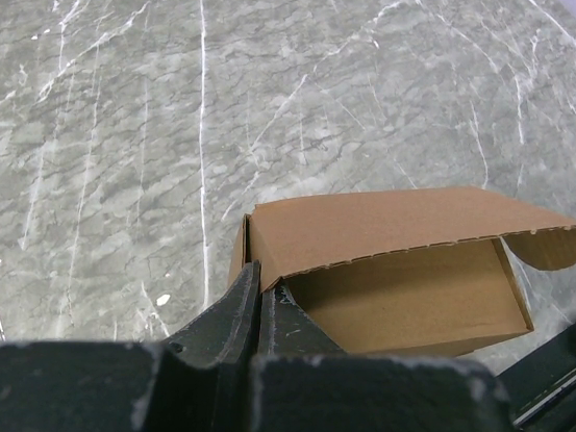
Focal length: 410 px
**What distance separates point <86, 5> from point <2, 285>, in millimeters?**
Around 233 millimeters.

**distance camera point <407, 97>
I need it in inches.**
It's 13.9 inches away.

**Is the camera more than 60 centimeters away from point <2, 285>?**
no

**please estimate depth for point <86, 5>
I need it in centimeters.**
Depth: 32.8 centimeters.

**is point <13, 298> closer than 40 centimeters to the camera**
yes

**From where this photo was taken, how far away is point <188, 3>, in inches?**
The depth is 13.8 inches.

